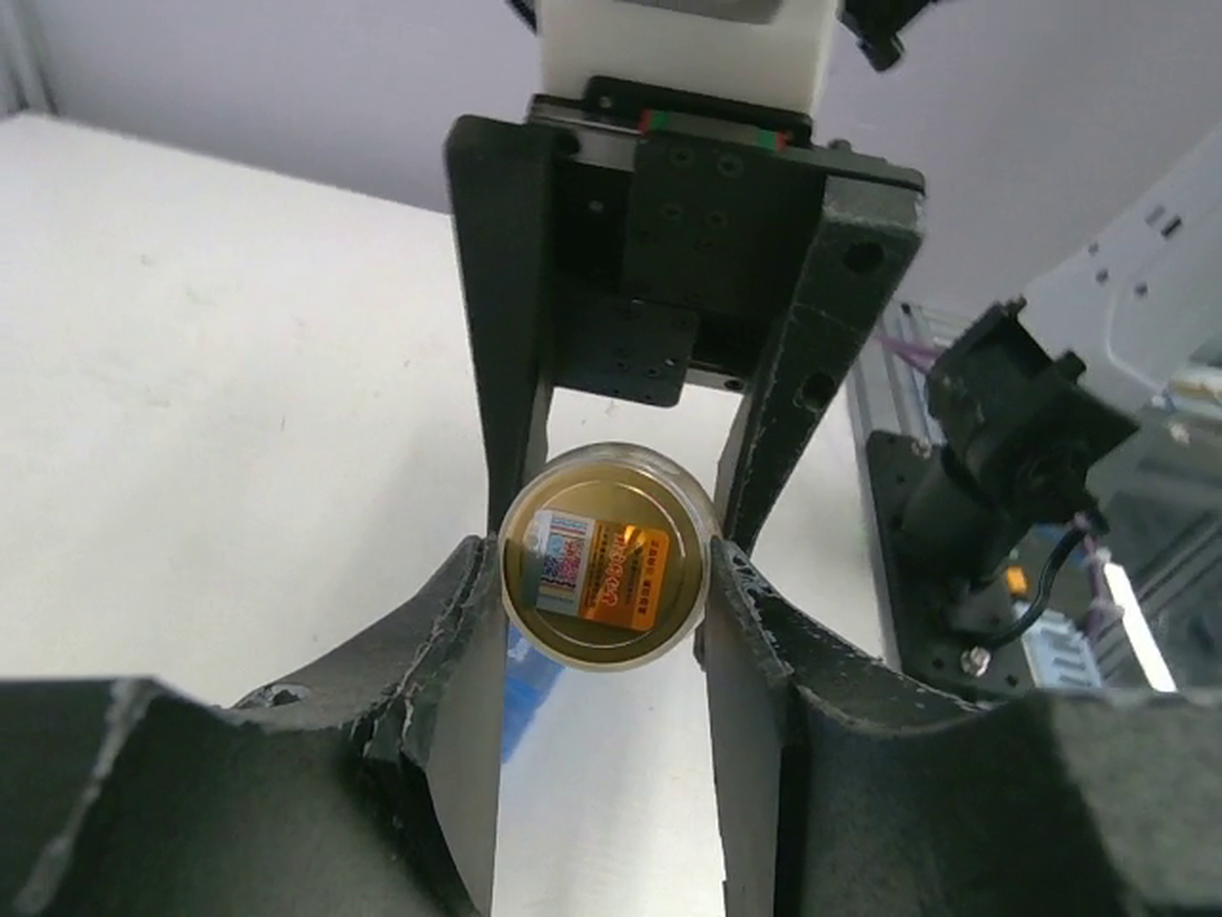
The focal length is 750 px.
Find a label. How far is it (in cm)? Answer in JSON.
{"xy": [600, 568], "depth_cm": 13.6}
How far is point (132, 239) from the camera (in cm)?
51.5
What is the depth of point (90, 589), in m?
0.326
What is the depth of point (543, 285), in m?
0.169
